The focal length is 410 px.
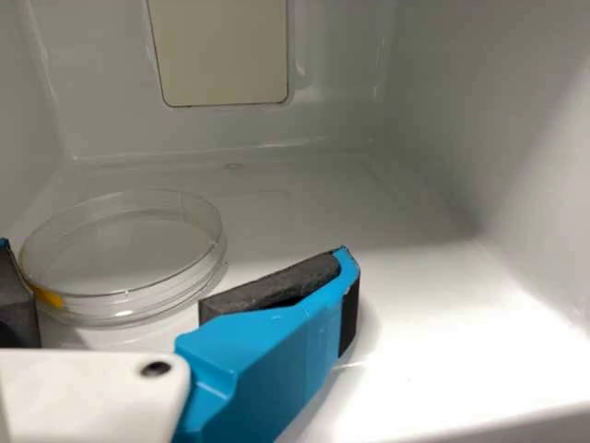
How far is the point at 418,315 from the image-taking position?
16.7cm

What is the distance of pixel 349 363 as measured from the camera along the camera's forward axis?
0.148m

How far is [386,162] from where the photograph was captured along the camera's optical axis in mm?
287

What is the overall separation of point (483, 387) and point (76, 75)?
297 mm

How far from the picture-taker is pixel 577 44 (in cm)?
15.6

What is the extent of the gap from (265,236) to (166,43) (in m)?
0.158

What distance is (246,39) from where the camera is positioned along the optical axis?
28.7cm

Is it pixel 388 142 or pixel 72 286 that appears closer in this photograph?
pixel 72 286

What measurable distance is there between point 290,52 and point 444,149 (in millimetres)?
128

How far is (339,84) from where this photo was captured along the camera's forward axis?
31.3 centimetres

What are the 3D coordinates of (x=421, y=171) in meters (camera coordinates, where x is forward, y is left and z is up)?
(0.270, -0.084, 0.029)

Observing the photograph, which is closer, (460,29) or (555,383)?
(555,383)

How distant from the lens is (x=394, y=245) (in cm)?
20.8

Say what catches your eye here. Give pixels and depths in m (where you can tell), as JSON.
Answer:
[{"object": "incubator", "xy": [462, 130], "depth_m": 0.238}, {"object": "dish", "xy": [122, 250]}]

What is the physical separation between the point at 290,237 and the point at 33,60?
209 millimetres

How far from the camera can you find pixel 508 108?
0.199m

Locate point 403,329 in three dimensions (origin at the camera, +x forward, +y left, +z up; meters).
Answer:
(0.161, -0.043, -0.044)

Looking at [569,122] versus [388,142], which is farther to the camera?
[388,142]
